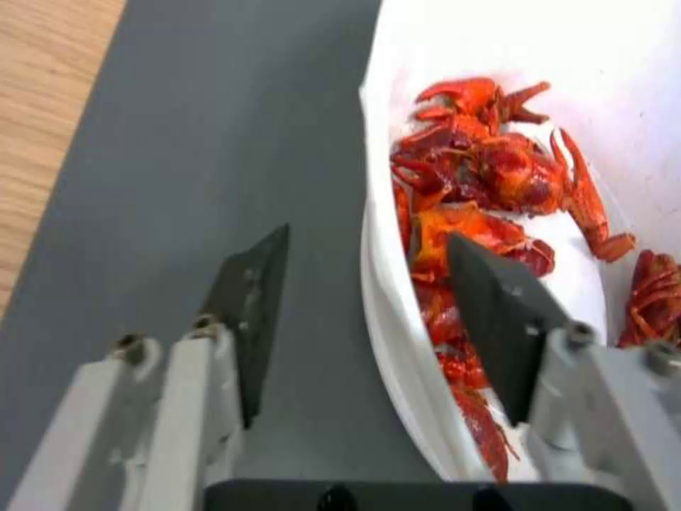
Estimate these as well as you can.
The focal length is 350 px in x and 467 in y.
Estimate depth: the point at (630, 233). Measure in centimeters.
Roughly 20 centimeters from the viewpoint.
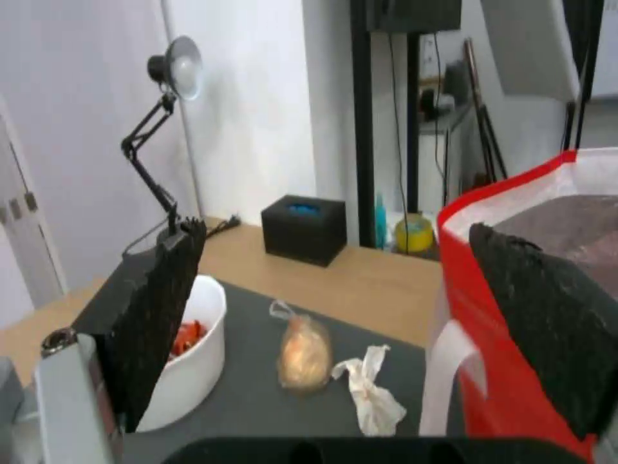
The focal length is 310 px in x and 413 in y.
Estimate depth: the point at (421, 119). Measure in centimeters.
Roughly 185 centimeters from the viewpoint.
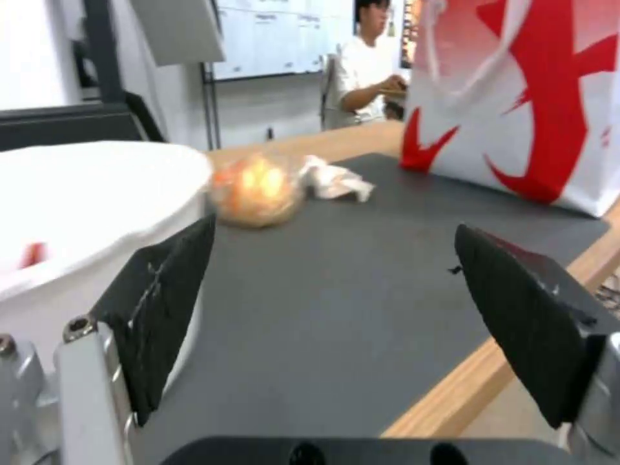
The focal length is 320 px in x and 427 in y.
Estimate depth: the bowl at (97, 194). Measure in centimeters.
Roughly 28 centimeters from the viewpoint.
